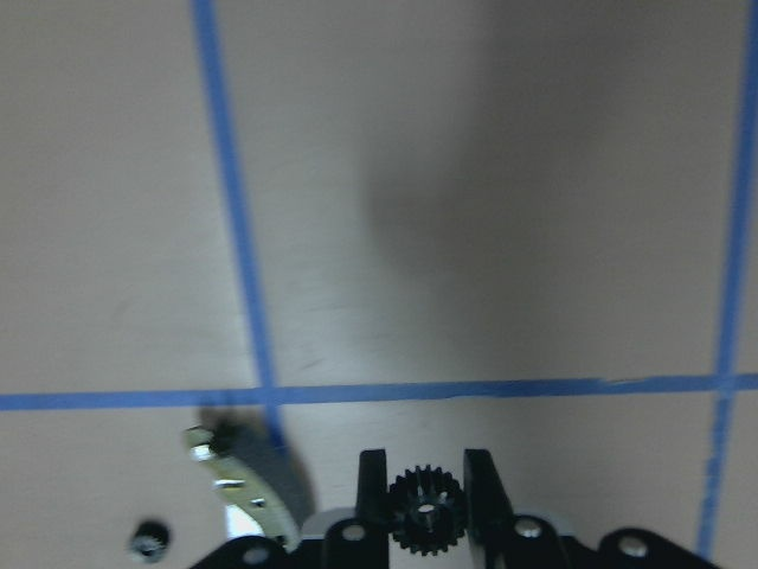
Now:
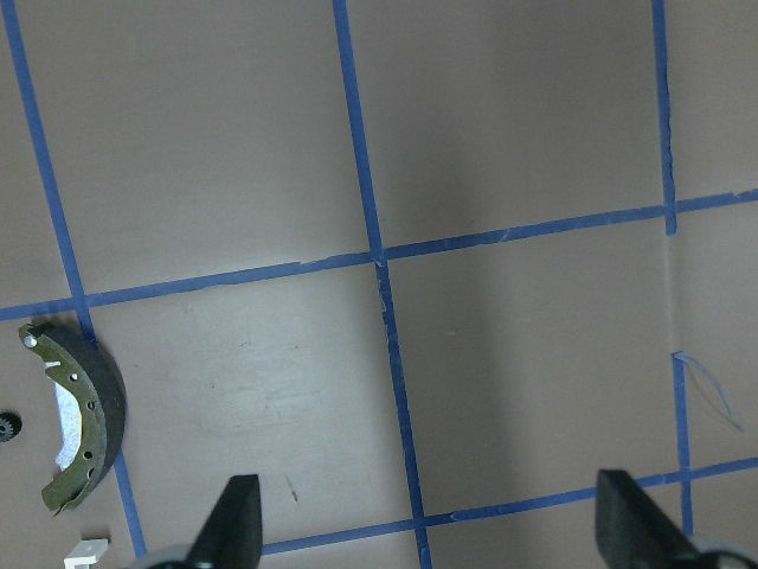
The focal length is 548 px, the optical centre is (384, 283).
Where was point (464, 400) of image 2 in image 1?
out of view
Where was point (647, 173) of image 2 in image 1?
out of view
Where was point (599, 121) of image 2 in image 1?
out of view
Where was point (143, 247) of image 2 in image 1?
[375, 331]
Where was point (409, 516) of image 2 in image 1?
out of view
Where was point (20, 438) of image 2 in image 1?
[164, 554]
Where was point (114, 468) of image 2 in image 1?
out of view
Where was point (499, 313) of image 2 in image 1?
out of view
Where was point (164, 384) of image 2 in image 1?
hidden
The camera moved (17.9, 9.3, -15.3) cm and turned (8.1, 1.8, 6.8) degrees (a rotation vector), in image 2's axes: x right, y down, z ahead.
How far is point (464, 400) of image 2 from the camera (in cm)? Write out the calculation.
Match in image 1: out of view, so can't triangulate
Estimated depth ~ 46.2 cm
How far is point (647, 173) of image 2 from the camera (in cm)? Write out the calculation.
Match in image 1: out of view, so can't triangulate
Estimated depth ~ 44.1 cm
